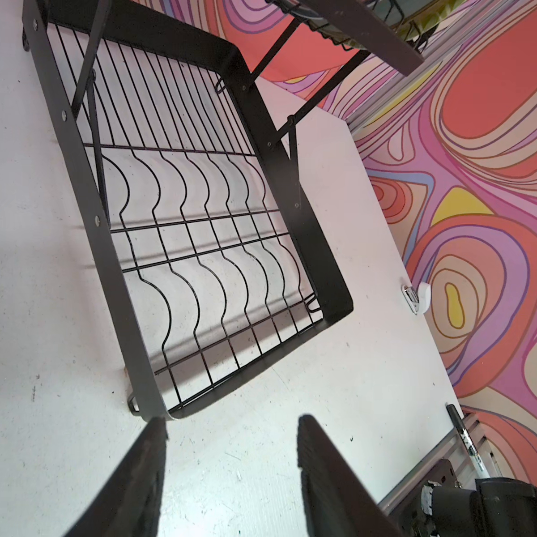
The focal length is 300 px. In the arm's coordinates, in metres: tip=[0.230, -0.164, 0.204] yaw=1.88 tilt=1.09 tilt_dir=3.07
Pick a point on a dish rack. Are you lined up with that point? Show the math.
Dish rack: at (225, 286)
Going straight down, the gripper lands at: (82, 441)
Offset right in the image ≈ 0.114 m
Offset up in the image ≈ 0.144 m
Image right, in the arm's axes = (cos(yaw), sin(yaw)) = (cos(1.88), sin(1.88)) = (-0.304, 0.953)
Image up, in the arm's axes = (-sin(yaw), cos(yaw)) = (-0.953, -0.304)
Move = offset right · image right + offset up · image up = 0.114 · (-0.304, 0.953) + 0.144 · (-0.953, -0.304) = (-0.172, 0.065) m
New position = tip + move = (0.230, -0.164) + (-0.172, 0.065) = (0.058, -0.099) m
Length of the move = √((-0.172)² + 0.065²) = 0.184 m
Lined up (within 0.02 m)? 0.184 ≥ 0.02, so no
